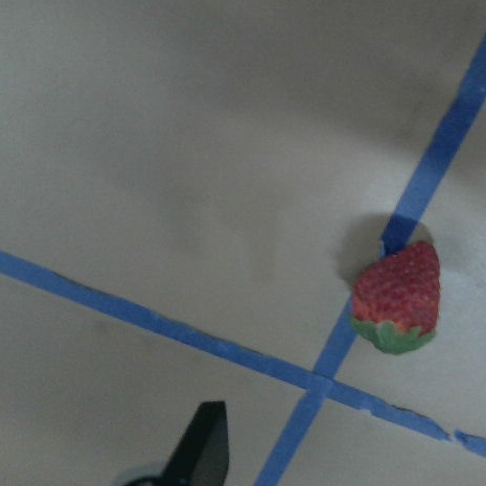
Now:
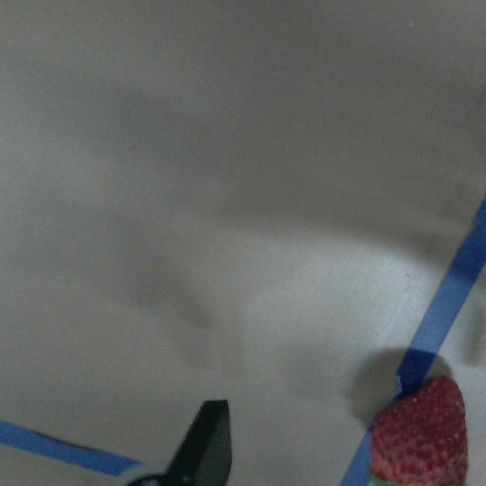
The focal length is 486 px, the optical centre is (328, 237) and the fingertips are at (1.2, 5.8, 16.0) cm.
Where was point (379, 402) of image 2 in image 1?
[363, 263]
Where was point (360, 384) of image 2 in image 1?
[346, 245]
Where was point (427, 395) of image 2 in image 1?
[406, 252]
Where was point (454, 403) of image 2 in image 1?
[429, 261]
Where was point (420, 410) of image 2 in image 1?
[398, 262]
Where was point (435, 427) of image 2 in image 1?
[409, 275]
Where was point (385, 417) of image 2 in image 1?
[366, 271]
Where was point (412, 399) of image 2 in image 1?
[392, 256]
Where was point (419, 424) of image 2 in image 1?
[395, 272]
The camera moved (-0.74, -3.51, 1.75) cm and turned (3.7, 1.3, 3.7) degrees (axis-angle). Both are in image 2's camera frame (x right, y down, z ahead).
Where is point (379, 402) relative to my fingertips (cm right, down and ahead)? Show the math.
Match in image 1: (363, 263)
Lens distortion: small
Without the rotation = (363, 263) rotated by (-3.7, -1.3, -3.7) degrees = (355, 293)
Parallax in y = 293 - 402 = -109 px
Pixels from centre = 293 - 237 = 56 px
Depth = (focal length * move down - pixels from centre * move ahead) / parallax = (486 * (-3.51) - 56 * 1.75) / (-109) = (-1705.86 - 98) / (-109) = -1803.86 / (-109) = 16.5 cm
Right of the camera = (x - centre x) * depth / focal length = (379 - 328) * 16.5 / 486 = 1.7 cm
Down from the camera = (y - centre y) * depth / focal length = (402 - 237) * 16.5 / 486 = 5.6 cm
Offset = (right, down, depth) - fingertips = (1.7, 5.6, 16.5) - (1.2, 5.8, 16.0) = (0.5, -0.2, 0.5) cm
Between the fingers? maybe
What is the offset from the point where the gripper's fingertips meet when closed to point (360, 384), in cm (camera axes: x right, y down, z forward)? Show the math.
Match in image 1: (346, 245)
Lens distortion: small
Without the rotation = (346, 245) rotated by (-3.7, -1.3, -3.7) degrees = (337, 276)
Parallax in y = 276 - 384 = -108 px
Pixels from centre = 276 - 237 = 39 px
Depth = (focal length * move down - pixels from centre * move ahead) / parallax = (486 * (-3.51) - 39 * 1.75) / (-108) = (-1705.86 - 68.25) / (-108) = -1774.11 / (-108) = 16.4 cm
Right of the camera = (x - centre x) * depth / focal length = (360 - 328) * 16.4 / 486 = 1.1 cm
Down from the camera = (y - centre y) * depth / focal length = (384 - 237) * 16.4 / 486 = 5.0 cm
Offset = (right, down, depth) - fingertips = (1.1, 5.0, 16.4) - (1.2, 5.8, 16.0) = (-0.1, -0.8, 0.4) cm
Between the fingers? maybe
